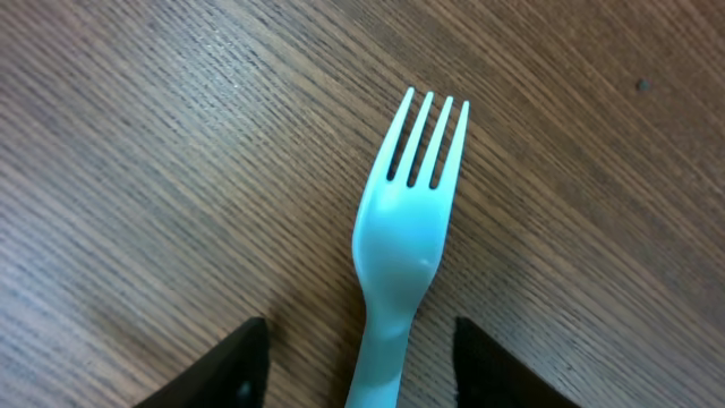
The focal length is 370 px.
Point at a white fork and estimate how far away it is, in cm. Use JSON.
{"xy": [403, 213], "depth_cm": 10.3}
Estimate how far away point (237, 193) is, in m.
0.099
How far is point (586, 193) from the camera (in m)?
0.111
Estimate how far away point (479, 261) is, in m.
0.108
